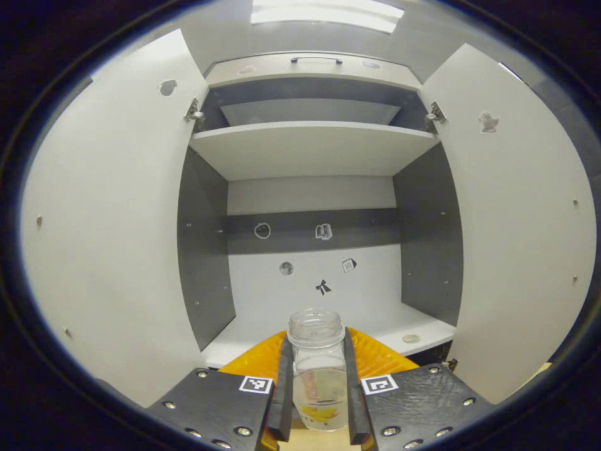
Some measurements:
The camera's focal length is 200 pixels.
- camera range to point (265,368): 3 in.
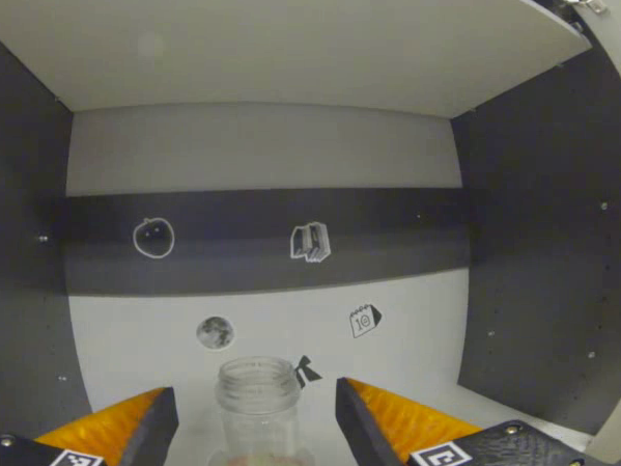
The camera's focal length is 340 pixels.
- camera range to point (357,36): 9 in.
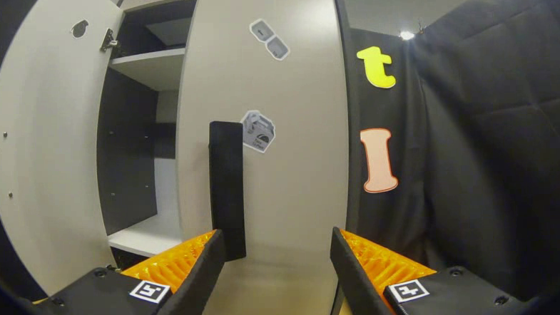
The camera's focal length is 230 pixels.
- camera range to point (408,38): 38 in.
